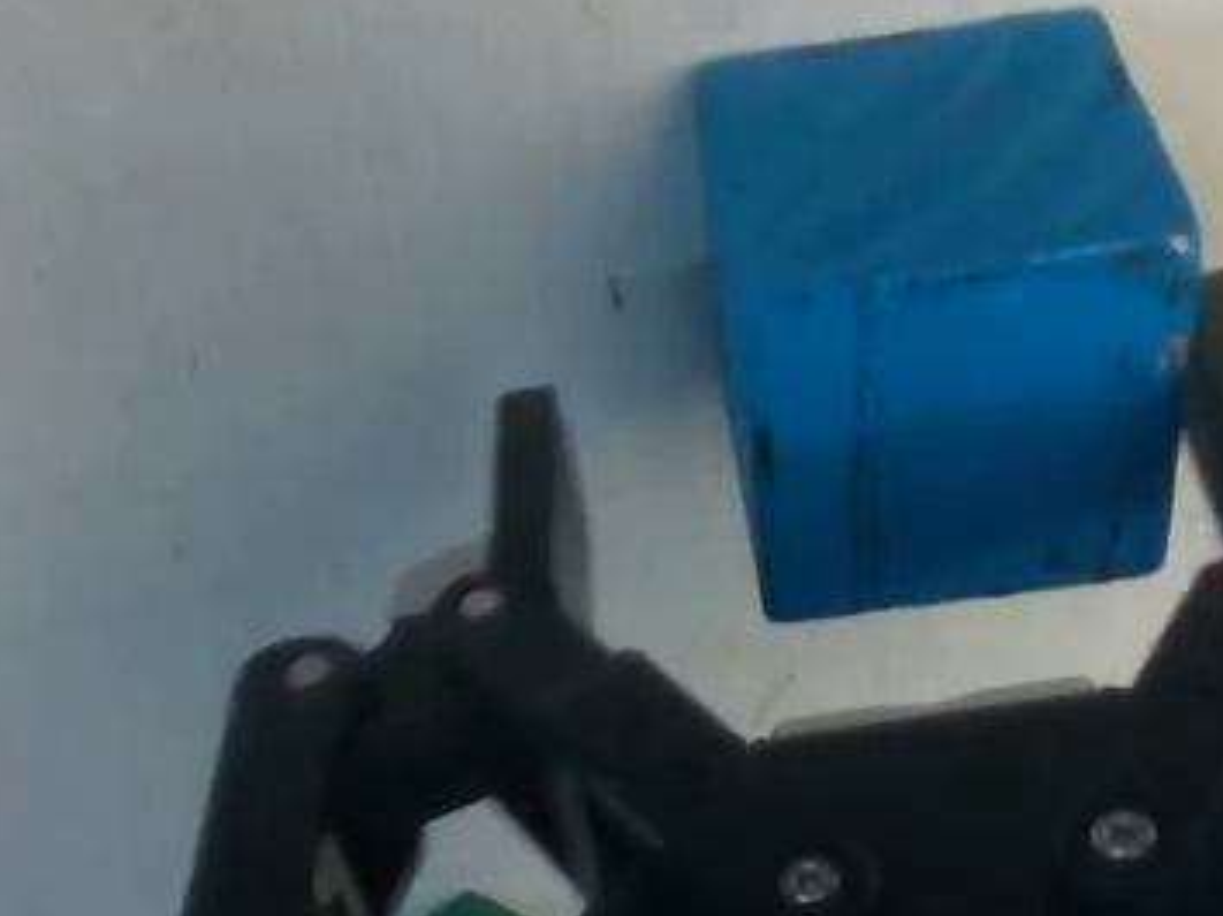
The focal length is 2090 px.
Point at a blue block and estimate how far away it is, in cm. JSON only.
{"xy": [951, 216], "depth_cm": 22.5}
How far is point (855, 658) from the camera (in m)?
0.333
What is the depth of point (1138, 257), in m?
0.217
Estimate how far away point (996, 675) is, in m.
0.337
